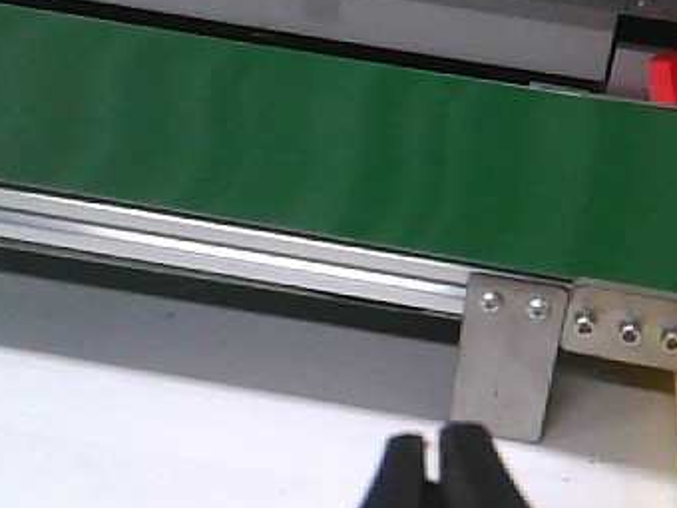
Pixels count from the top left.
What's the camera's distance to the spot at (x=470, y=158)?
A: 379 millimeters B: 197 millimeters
A
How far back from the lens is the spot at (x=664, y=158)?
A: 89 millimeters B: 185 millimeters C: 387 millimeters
C
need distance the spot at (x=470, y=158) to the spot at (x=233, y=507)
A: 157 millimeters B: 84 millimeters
A
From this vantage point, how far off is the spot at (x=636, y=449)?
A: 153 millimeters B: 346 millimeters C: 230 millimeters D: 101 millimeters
B
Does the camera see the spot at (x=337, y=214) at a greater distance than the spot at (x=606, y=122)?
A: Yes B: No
B
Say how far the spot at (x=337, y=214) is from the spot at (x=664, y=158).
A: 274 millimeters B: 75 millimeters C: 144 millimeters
C
